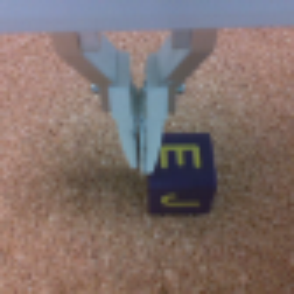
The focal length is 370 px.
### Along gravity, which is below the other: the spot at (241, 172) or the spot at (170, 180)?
the spot at (241, 172)

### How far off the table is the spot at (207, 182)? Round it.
approx. 0.04 meters

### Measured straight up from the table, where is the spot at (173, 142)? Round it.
approx. 0.04 meters

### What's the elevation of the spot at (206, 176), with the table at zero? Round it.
approx. 0.04 meters

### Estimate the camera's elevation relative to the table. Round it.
approx. 0.20 meters

